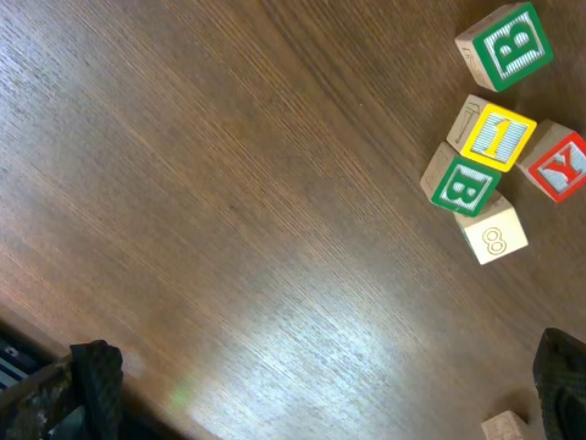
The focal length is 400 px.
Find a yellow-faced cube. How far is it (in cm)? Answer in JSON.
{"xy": [490, 133], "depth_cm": 20.8}
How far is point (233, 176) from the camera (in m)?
0.26
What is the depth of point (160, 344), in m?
0.33
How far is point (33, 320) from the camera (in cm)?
32.2
